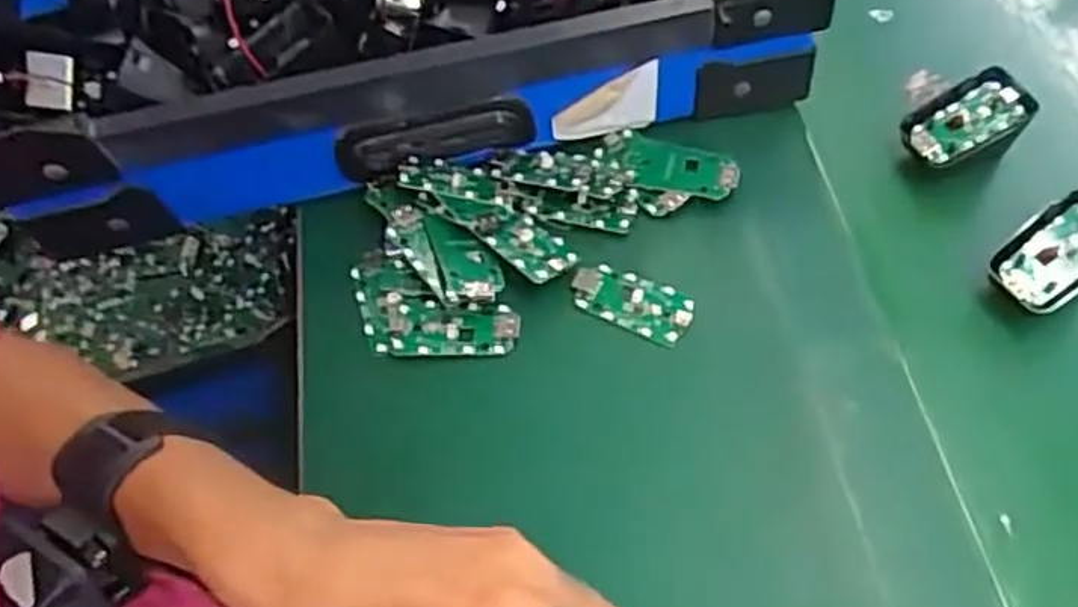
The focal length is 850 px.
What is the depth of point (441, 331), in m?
0.427
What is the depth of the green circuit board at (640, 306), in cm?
43.8
